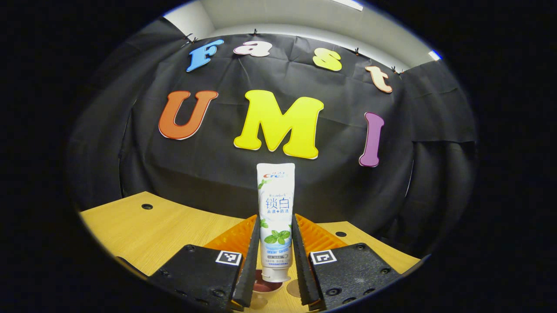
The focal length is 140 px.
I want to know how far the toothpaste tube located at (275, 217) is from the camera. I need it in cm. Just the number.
11.9
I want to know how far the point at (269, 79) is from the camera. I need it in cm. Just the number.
53.8
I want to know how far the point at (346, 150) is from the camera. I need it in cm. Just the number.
56.0
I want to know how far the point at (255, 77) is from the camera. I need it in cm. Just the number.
53.3
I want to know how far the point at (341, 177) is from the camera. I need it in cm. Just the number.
56.4
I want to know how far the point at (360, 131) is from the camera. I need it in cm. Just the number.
56.5
